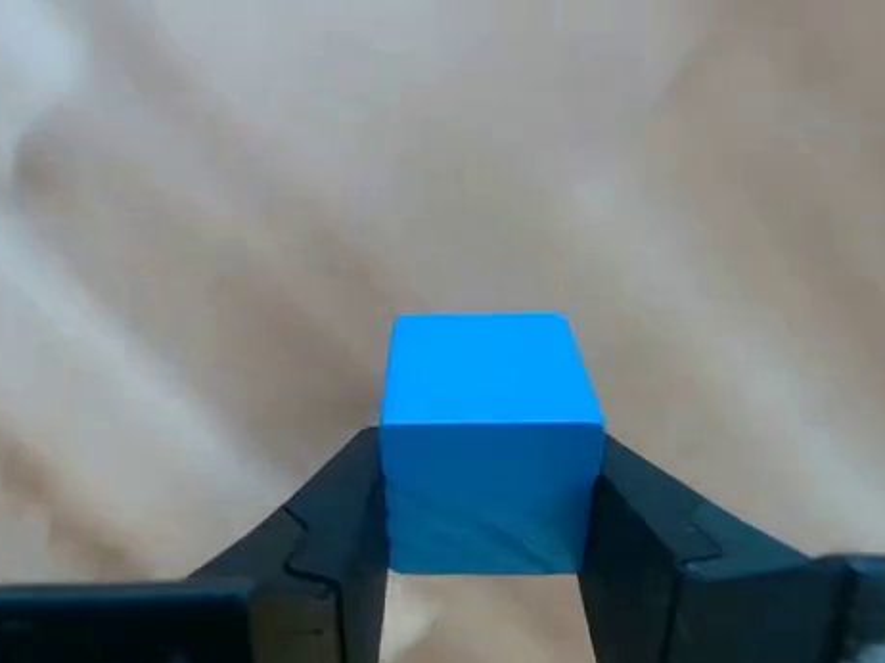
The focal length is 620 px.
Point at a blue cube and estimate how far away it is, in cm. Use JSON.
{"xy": [491, 424], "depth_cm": 8.2}
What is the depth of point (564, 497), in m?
0.086
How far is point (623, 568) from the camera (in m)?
0.074
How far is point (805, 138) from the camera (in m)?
0.121
